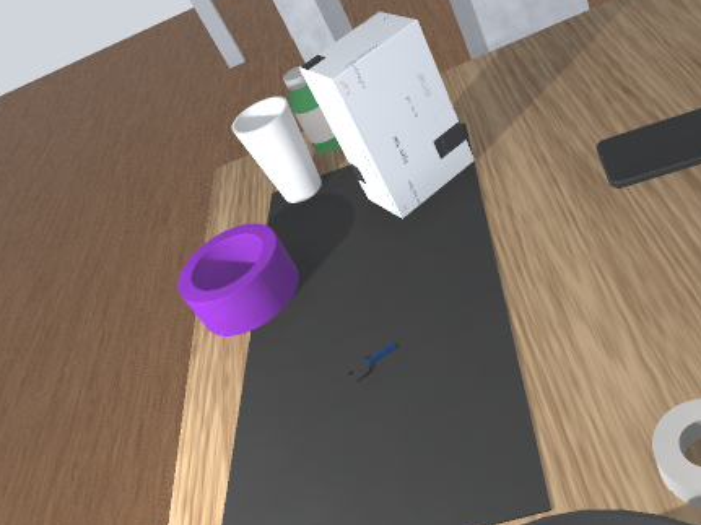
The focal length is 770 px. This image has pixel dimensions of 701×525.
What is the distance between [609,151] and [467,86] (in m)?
0.252

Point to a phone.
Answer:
[687,140]

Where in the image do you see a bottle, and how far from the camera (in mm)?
(309, 112), 884 mm

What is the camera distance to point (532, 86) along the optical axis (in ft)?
2.739

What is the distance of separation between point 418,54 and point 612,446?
1.259 feet

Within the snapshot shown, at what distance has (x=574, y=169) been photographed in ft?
2.305

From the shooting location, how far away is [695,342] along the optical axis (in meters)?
0.518

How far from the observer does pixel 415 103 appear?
713 millimetres

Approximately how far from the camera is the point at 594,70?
2.648 ft

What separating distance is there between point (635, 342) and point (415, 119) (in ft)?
0.979

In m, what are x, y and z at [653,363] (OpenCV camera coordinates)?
(0.207, 0.069, 0.521)

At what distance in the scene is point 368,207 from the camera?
2.615ft

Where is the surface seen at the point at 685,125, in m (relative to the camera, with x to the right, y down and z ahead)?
(0.300, -0.122, 0.668)

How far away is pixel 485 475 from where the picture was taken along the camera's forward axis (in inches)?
20.26

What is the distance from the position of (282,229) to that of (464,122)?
23.2 centimetres

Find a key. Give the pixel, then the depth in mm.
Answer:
(363, 364), 632 mm

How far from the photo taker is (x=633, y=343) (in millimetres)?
539
